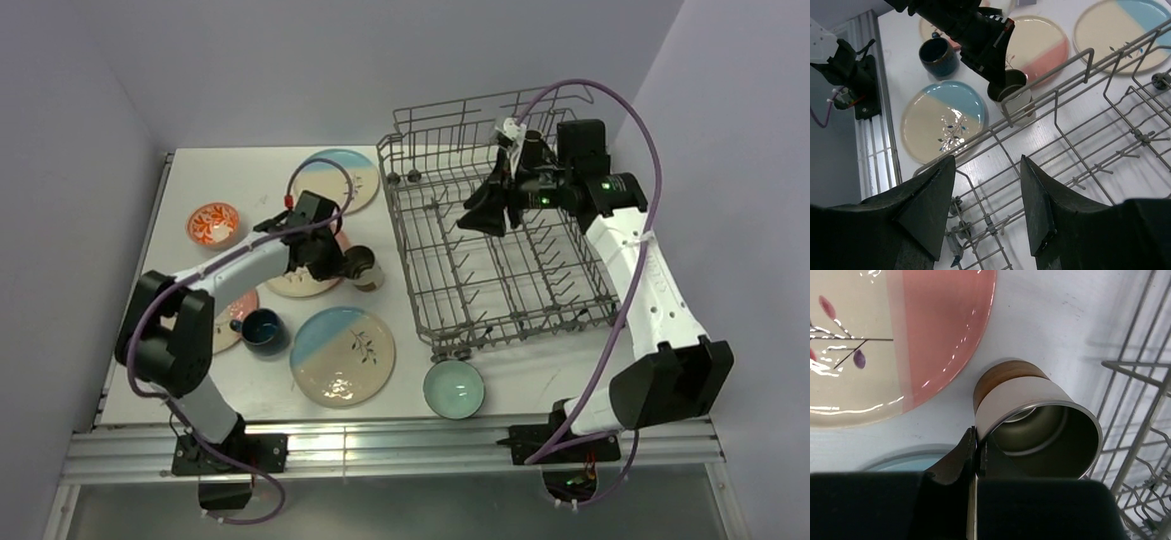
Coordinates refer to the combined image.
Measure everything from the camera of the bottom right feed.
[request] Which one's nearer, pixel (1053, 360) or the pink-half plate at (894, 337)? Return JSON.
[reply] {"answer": "pink-half plate at (894, 337)"}
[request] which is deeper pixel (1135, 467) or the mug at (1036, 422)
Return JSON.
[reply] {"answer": "pixel (1135, 467)"}
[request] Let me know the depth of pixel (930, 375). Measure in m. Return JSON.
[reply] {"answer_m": 0.170}
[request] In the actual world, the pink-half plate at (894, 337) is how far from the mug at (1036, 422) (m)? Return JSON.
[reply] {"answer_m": 0.127}
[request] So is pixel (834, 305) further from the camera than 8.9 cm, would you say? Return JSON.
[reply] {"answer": true}
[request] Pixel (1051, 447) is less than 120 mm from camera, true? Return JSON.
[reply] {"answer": false}
